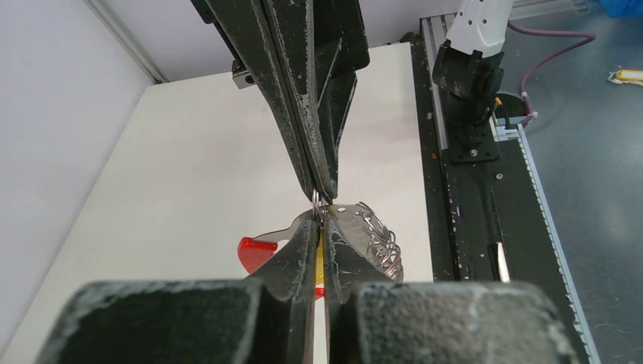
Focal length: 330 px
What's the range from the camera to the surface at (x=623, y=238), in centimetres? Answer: 40.5
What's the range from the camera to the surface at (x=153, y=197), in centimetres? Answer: 65.6
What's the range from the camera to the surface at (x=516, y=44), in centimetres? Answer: 63.0
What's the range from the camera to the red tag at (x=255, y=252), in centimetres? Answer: 18.1
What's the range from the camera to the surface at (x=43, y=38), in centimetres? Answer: 64.3
